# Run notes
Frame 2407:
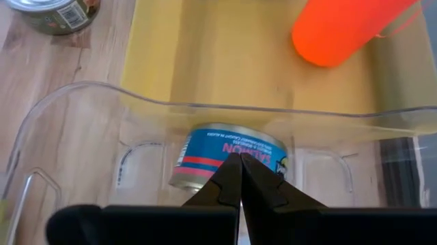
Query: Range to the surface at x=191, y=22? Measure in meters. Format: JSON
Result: {"value_m": 0.253}
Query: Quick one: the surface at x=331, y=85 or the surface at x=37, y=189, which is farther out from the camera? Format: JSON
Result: {"value": "surface at x=331, y=85"}
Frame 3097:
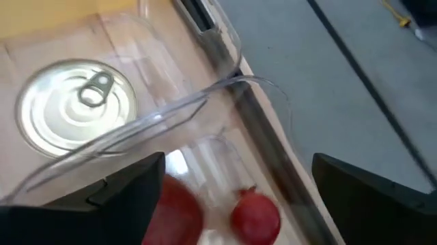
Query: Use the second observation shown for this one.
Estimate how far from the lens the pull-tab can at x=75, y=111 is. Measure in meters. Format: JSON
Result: {"value_m": 0.175}
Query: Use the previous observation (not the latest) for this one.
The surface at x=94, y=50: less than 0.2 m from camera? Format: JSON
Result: {"value": false}
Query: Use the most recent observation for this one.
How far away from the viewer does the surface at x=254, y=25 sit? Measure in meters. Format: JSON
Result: {"value_m": 1.455}
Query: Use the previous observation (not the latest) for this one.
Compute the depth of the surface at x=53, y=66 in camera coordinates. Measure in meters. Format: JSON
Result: {"value_m": 0.227}
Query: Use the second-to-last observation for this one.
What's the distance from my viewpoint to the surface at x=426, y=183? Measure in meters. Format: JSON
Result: {"value_m": 0.207}
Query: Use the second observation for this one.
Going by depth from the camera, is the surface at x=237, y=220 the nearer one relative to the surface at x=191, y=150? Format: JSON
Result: {"value": true}
